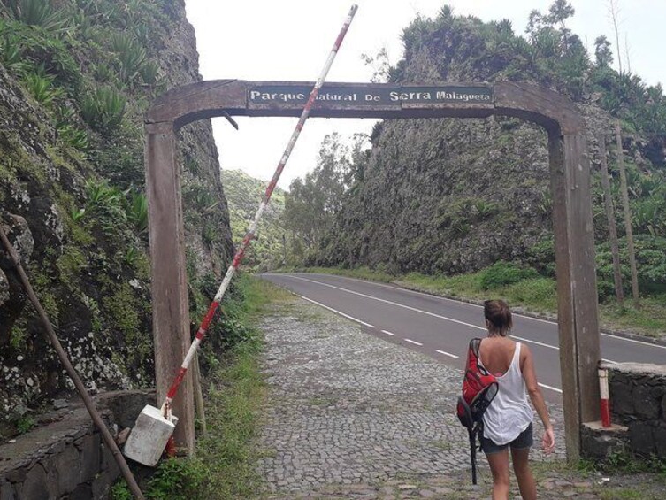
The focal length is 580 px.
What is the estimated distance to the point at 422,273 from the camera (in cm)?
3257

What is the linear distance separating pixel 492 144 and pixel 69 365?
30713 millimetres

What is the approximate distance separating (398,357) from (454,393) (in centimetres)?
313

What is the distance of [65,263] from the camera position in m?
5.49

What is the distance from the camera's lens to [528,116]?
5840mm

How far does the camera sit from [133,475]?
14.6ft

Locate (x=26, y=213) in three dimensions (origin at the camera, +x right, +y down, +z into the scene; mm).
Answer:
(-2576, -305, 4893)

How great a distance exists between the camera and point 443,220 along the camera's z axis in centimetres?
3214

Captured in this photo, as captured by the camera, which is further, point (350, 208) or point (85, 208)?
point (350, 208)

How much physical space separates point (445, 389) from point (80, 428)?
664cm

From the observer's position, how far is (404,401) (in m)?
8.67

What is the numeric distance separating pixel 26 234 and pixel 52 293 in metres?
0.90

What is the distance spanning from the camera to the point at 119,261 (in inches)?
262

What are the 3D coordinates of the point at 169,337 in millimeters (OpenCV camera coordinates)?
(-1442, 772, 5126)

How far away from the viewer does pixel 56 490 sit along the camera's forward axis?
3.44 meters

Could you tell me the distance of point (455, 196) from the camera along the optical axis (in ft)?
108

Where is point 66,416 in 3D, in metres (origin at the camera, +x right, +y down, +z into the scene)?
(-1.87, 1.17, 4.08)

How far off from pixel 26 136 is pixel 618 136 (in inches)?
728

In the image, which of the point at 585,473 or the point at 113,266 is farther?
the point at 113,266

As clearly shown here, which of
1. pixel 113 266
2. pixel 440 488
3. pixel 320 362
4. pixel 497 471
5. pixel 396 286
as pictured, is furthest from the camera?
pixel 396 286

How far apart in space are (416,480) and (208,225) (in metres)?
11.2

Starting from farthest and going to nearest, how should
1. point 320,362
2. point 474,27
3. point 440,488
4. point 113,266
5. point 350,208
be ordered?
point 350,208, point 474,27, point 320,362, point 113,266, point 440,488

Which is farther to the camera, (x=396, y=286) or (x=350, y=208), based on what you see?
(x=350, y=208)
